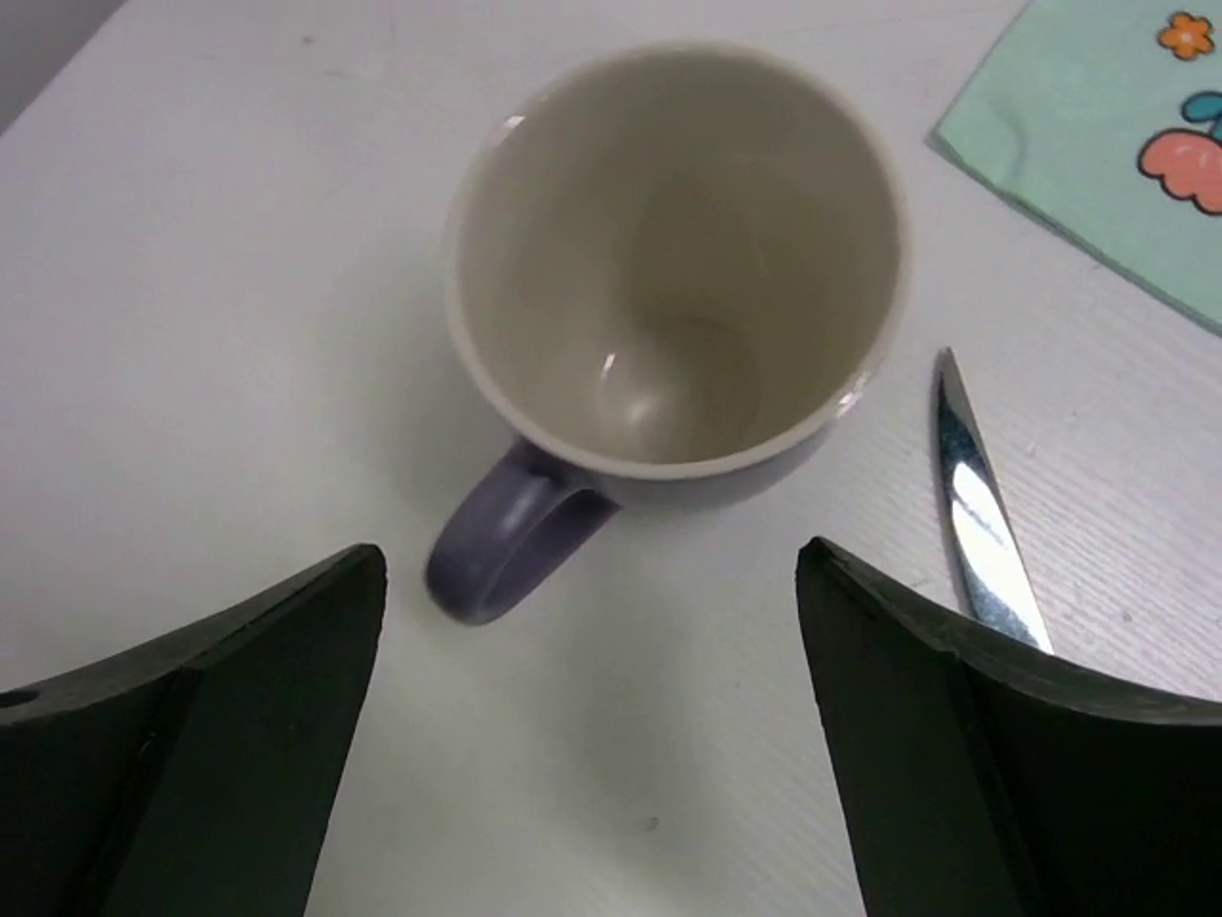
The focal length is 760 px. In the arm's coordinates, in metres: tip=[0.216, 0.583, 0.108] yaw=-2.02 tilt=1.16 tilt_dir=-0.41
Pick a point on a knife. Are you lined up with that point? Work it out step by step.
Knife: at (995, 581)
Spot straight below the gripper: (626, 599)
Gap right in the picture ≈ 0.104 m
Gap up in the picture ≈ 0.003 m
Picture right, in the arm's axes = (cos(yaw), sin(yaw)) = (cos(-2.02), sin(-2.02)) = (-0.434, -0.901)
Picture up, in the arm's axes = (-sin(yaw), cos(yaw)) = (0.901, -0.434)
Move = gap right × picture right + gap up × picture up = 0.104 × (-0.434, -0.901) + 0.003 × (0.901, -0.434) = (-0.042, -0.095) m
Target = tip + move = (0.216, 0.583) + (-0.042, -0.095) = (0.174, 0.488) m
Distance to move = √((-0.042)² + (-0.095)²) = 0.104 m
Lined up (within 0.02 m)? 0.104 ≥ 0.02, so no
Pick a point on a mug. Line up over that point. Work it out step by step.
Mug: at (676, 258)
Spot straight below the gripper: (626, 599)
Gap right in the picture ≈ 0.019 m
Gap up in the picture ≈ 0.077 m
Picture right, in the arm's axes = (cos(yaw), sin(yaw)) = (cos(-2.02), sin(-2.02)) = (-0.434, -0.901)
Picture up, in the arm's axes = (-sin(yaw), cos(yaw)) = (0.901, -0.434)
Move = gap right × picture right + gap up × picture up = 0.019 × (-0.434, -0.901) + 0.077 × (0.901, -0.434) = (0.061, -0.051) m
Target = tip + move = (0.216, 0.583) + (0.061, -0.051) = (0.277, 0.532) m
Distance to move = √(0.061² + (-0.051)²) = 0.080 m
Lined up already (within 0.02 m)? 0.080 ≥ 0.02, so no
